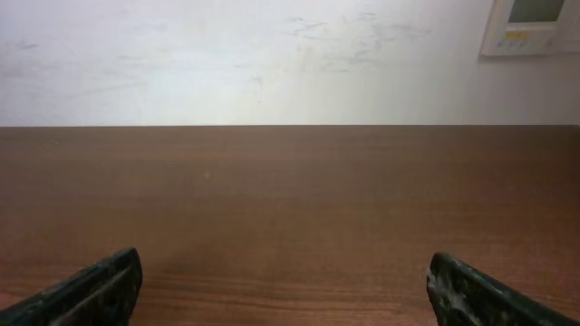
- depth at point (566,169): 45.6cm
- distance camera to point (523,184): 42.4cm
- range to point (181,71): 58.3cm
